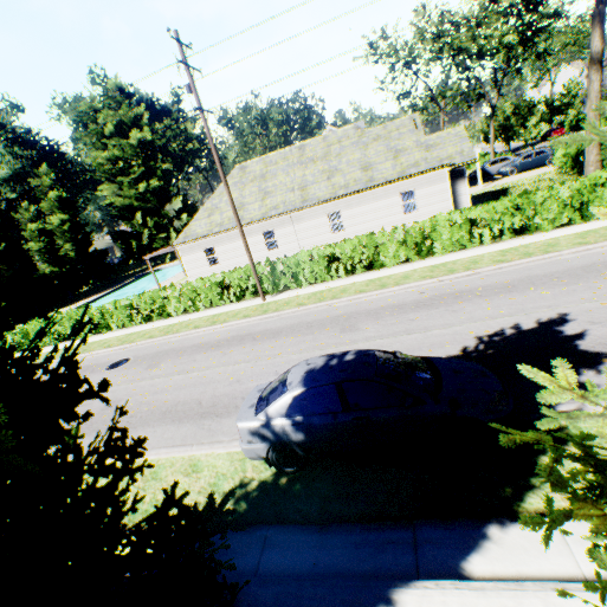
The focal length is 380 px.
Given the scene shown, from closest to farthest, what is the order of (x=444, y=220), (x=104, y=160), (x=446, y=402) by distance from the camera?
(x=446, y=402)
(x=444, y=220)
(x=104, y=160)

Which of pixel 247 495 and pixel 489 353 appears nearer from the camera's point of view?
pixel 247 495

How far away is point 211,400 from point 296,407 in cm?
490

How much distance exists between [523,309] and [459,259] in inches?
237

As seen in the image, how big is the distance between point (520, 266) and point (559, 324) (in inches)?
201

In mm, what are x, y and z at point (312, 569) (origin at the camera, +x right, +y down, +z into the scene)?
(123, 3665, 5037)

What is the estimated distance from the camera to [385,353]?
24.7 feet

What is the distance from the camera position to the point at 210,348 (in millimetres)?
14997

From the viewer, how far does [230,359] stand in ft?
43.7

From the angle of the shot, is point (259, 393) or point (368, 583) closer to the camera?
point (368, 583)

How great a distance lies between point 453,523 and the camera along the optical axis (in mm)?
5186

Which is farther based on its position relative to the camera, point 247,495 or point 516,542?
point 247,495

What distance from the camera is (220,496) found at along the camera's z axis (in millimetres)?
6812

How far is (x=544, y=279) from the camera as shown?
12.4 m

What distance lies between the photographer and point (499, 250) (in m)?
16.2

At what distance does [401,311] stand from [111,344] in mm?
15012

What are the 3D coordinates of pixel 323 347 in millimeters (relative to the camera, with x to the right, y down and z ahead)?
(618, 1425, 12099)

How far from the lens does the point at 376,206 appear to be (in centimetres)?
2651

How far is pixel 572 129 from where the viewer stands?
58.1 meters

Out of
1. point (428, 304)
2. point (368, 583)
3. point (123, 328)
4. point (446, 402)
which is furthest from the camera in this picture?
point (123, 328)

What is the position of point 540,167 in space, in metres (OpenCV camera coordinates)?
(21.62, -12.38, 36.59)

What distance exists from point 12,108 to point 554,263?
71.0m

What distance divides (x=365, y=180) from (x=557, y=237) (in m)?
13.4
